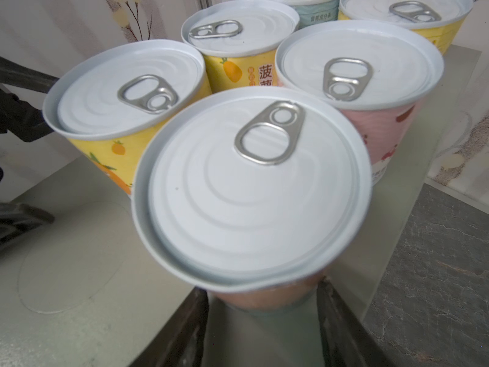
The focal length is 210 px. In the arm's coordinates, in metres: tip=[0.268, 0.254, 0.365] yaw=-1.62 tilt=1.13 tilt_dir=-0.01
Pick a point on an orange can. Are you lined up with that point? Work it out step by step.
Orange can: pixel (252, 196)
Spot straight below the gripper: (259, 294)
Gap right in the picture ≈ 0.002 m
Gap up in the picture ≈ 0.019 m
Picture right, in the arm's axes = (cos(yaw), sin(yaw)) = (cos(-1.62), sin(-1.62)) = (-0.049, -0.999)
Picture up, in the arm's axes = (-sin(yaw), cos(yaw)) = (0.999, -0.049)
Move = gap right * picture right + gap up * picture up = 0.002 * (-0.049, -0.999) + 0.019 * (0.999, -0.049) = (0.019, -0.003) m
Goal = tip + move = (0.268, 0.254) + (0.019, -0.003) = (0.287, 0.251) m
Length of the move = sqrt(0.019^2 + (-0.003)^2) = 0.019 m
Lined up (within 0.02 m)? 0.019 < 0.02, so yes
